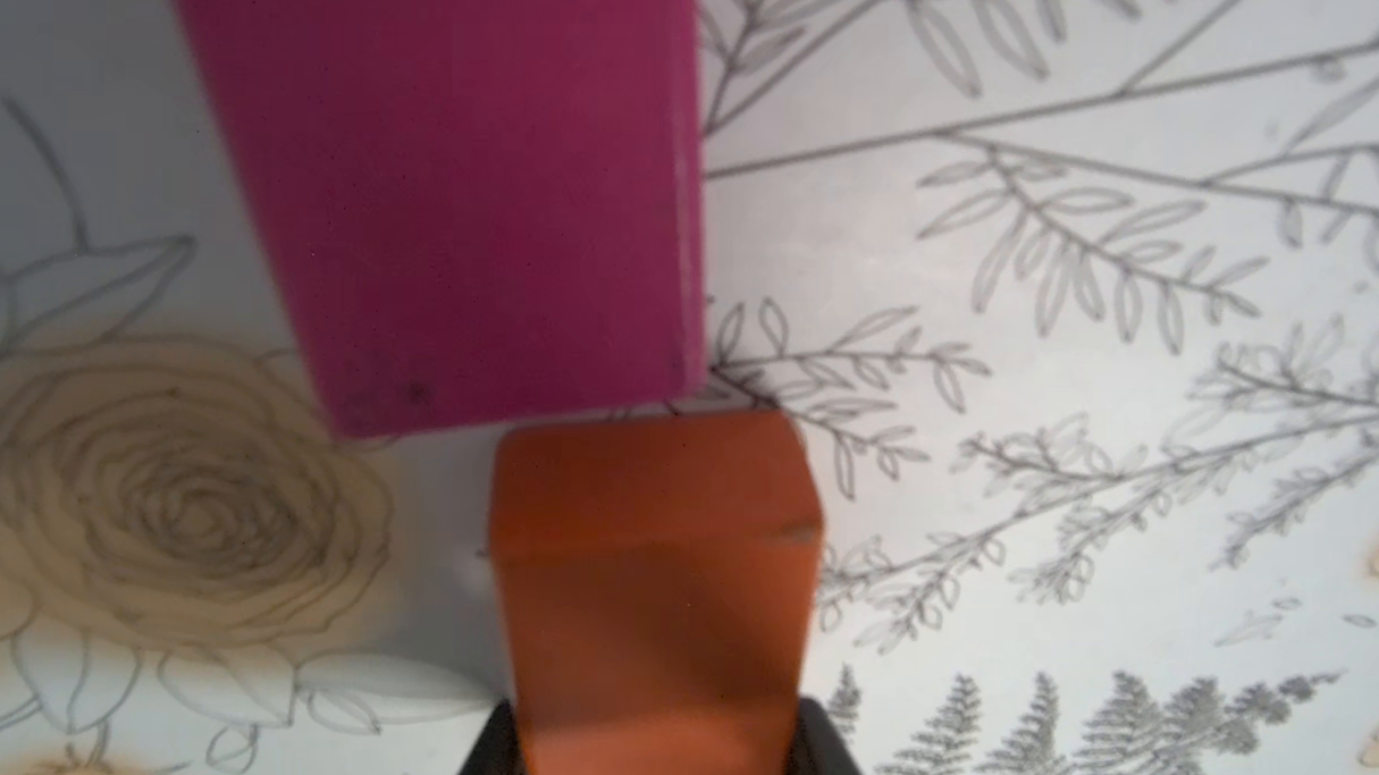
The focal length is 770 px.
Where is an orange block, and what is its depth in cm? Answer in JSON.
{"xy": [653, 523], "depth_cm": 6.9}
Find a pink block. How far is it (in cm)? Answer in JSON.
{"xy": [494, 216], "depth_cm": 5.0}
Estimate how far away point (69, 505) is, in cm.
7.5
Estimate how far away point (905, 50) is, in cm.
6.1
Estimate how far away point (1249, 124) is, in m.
0.067
